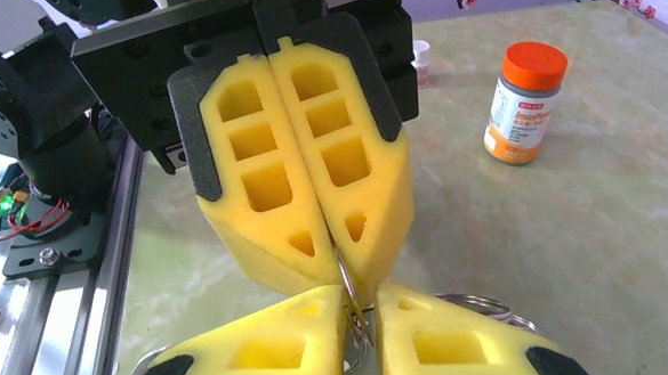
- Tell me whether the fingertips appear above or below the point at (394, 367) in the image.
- In the image, the fingertips are above the point at (394, 367).
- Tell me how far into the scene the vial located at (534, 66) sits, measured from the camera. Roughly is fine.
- Roughly 37 cm from the viewpoint.
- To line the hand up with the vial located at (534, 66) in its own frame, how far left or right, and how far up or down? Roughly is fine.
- Move the gripper 15 cm to the right and 3 cm down.
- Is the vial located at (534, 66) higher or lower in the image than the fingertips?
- The vial located at (534, 66) is higher in the image.
